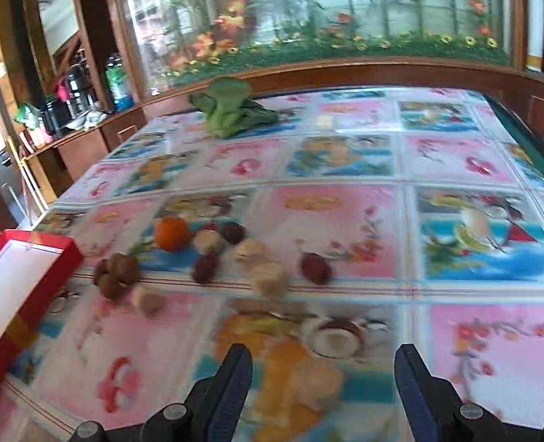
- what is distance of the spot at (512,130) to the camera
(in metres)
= 0.383
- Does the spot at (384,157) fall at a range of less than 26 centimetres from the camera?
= no
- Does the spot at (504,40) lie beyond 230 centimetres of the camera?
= no
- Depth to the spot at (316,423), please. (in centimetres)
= 13.8
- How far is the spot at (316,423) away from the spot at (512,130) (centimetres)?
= 50.2
